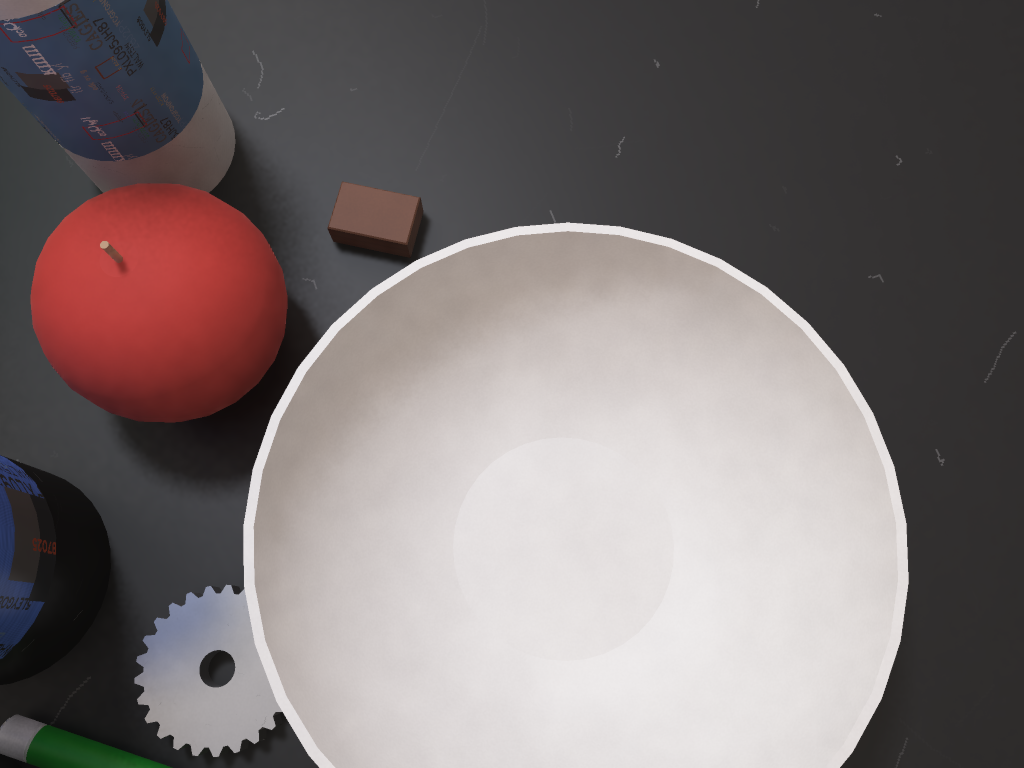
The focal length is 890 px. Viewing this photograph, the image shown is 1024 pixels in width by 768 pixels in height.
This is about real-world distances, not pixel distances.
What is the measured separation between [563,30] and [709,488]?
0.204 metres

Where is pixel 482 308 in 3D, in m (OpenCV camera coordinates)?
(-0.010, -0.026, 0.308)

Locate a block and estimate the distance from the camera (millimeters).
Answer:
(376, 219), 341 millimeters

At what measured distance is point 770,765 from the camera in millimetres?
259

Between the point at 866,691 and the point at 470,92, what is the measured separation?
0.878 feet

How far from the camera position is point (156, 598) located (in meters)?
0.315

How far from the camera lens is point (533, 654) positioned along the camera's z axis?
30.6 centimetres

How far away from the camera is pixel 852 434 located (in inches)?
10.84

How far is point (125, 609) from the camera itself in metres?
0.314

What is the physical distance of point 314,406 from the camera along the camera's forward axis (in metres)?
0.283

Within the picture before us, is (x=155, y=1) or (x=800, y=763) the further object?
(x=155, y=1)

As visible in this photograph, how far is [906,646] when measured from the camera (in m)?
0.311

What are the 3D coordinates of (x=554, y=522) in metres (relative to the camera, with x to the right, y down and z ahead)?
(0.015, 0.049, 0.318)

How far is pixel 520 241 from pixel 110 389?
137 millimetres

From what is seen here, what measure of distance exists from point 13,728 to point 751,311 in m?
0.276

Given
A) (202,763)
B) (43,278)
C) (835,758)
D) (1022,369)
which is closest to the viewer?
(835,758)

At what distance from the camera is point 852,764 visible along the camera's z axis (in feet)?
0.985

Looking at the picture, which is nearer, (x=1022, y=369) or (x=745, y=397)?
(x=745, y=397)
